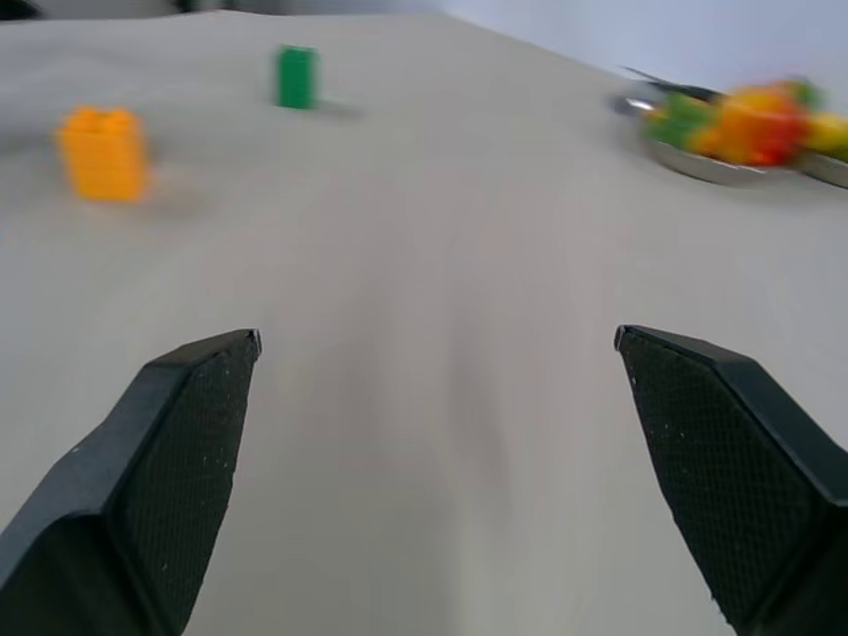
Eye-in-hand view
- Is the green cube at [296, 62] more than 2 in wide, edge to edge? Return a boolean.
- false
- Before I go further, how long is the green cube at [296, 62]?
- Looks like 4.5 cm.
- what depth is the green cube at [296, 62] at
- The camera is 41.6 cm from the green cube at [296, 62].
